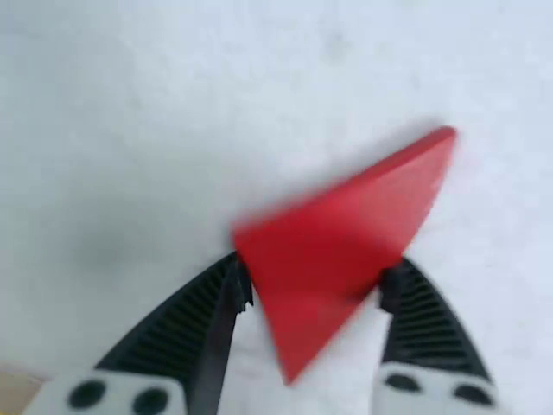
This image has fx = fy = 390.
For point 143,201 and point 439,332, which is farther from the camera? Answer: point 143,201
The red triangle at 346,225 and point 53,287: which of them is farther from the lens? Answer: point 53,287
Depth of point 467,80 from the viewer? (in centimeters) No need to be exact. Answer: 9
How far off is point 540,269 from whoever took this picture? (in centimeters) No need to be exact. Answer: 11
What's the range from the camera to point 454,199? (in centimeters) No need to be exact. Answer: 11
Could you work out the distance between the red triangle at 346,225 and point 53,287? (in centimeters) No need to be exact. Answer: 10
